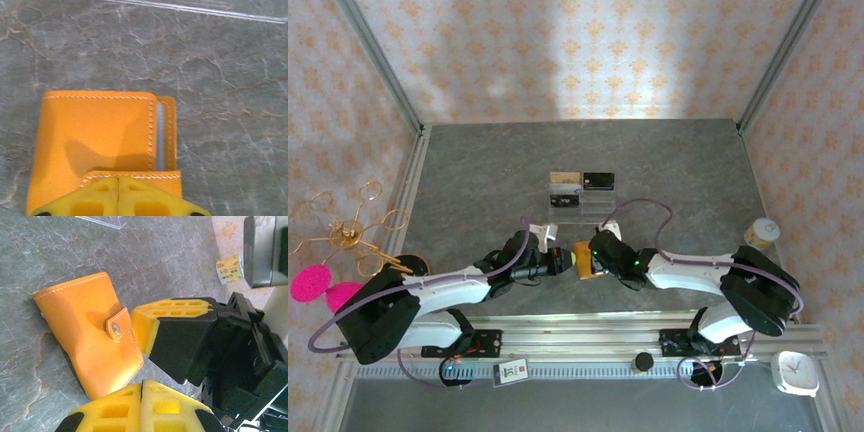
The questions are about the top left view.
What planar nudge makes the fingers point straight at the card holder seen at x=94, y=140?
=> 1.3 cm to the left; 0.5 cm up
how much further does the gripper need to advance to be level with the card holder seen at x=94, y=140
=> roughly 2.7 cm
